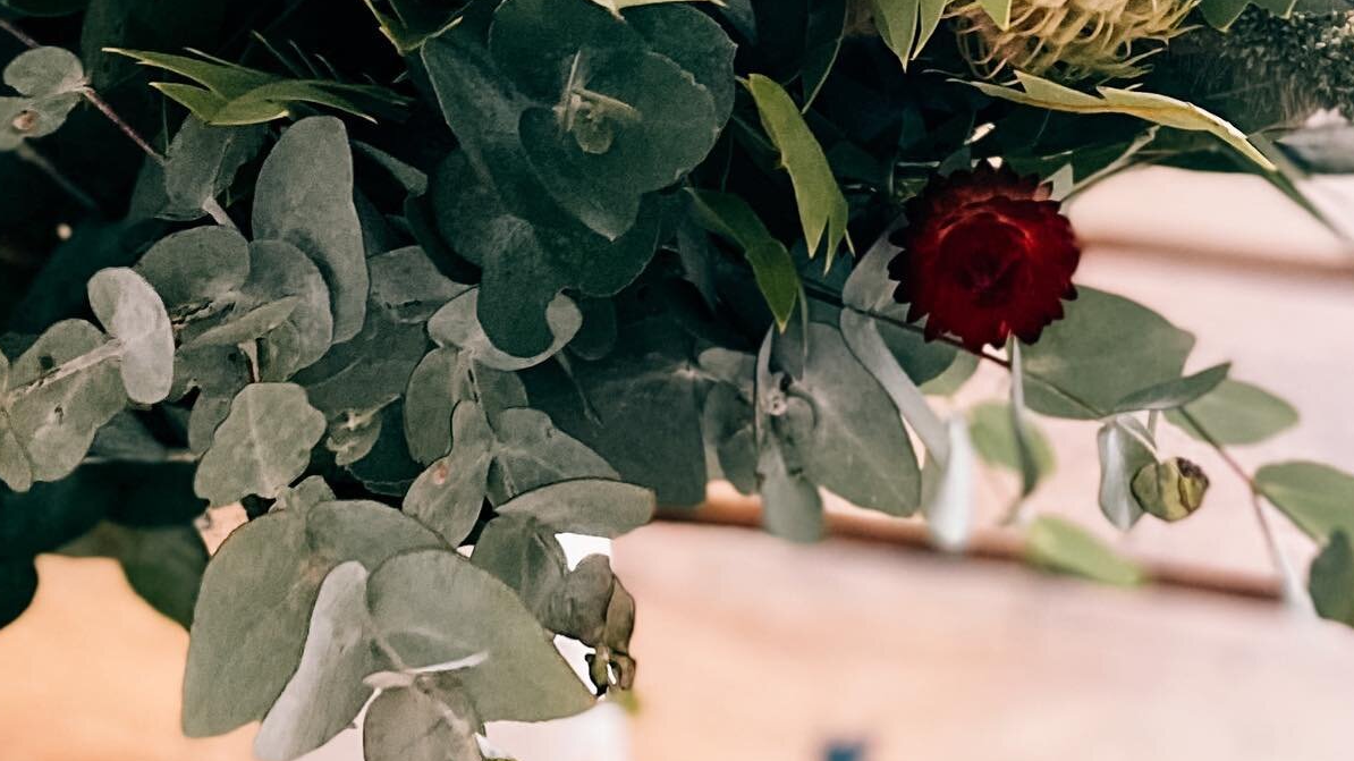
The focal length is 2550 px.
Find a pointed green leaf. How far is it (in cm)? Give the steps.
Location: (1127, 107)
Edges: (978, 82), (1274, 166)
Span in the image = √((1274 - 978)² + (166 - 82)²) = 308 px
Actual span ≈ 5.2 cm
Depth = focal length × actual span / span in the image = 2550 × 5.2 / 308 = 43.1 cm
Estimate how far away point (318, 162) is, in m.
0.448
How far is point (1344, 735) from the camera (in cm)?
76.3
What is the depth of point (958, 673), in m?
0.786
